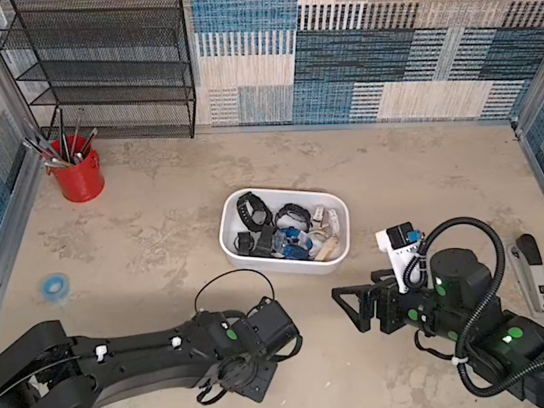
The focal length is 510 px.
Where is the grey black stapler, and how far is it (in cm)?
(526, 254), 95.4 cm
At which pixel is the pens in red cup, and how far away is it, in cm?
(66, 156), 107.0 cm
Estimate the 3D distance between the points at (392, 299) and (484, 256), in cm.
40.6
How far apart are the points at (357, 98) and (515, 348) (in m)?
0.749
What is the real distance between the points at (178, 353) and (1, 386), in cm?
17.3
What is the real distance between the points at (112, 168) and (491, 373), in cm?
87.0
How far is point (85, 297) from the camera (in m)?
0.958
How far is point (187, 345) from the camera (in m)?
0.571
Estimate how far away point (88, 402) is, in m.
0.440
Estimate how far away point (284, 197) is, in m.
1.018
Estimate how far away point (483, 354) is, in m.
0.598
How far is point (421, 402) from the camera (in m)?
0.841
